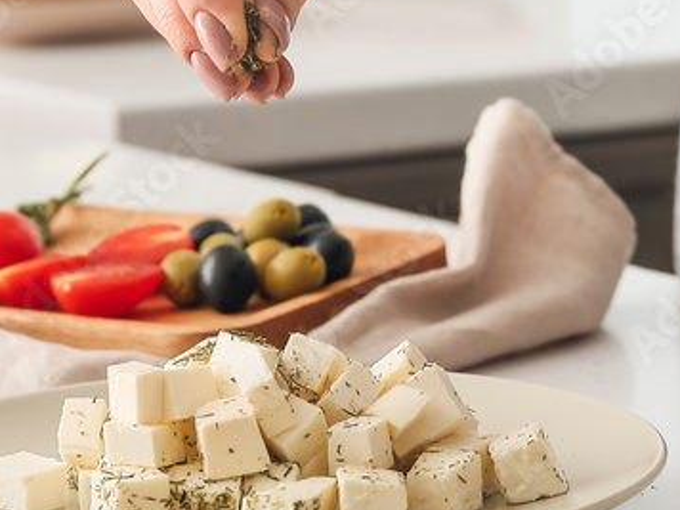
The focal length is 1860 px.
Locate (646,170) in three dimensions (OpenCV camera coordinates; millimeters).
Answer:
(369, -102, 2222)

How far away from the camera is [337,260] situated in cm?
123

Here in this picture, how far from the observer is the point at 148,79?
2226 millimetres

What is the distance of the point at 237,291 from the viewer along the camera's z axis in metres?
1.18

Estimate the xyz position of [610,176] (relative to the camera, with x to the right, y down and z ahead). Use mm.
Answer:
(320, -93, 2192)

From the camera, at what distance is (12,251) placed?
128 cm

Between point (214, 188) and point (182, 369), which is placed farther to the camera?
point (214, 188)

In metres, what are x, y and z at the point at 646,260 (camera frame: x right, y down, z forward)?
(0.37, 0.01, 2.20)

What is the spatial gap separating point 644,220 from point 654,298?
91cm

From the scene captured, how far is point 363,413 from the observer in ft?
2.63

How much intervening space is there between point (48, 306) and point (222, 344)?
1.45 ft

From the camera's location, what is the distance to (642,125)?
2.19 metres

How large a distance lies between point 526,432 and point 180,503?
0.15 m

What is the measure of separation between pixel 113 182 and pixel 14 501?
99 cm

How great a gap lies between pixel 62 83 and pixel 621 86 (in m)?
0.65

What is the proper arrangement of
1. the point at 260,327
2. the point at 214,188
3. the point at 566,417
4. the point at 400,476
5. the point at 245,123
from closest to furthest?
the point at 400,476, the point at 566,417, the point at 260,327, the point at 214,188, the point at 245,123

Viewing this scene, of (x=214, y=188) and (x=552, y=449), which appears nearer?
(x=552, y=449)

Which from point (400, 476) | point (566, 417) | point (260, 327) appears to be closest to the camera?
point (400, 476)

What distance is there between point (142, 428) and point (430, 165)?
1.39 m

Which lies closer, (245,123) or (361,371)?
(361,371)

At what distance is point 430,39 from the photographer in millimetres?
2547

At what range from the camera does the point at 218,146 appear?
6.57 ft

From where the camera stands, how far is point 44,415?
0.93 m
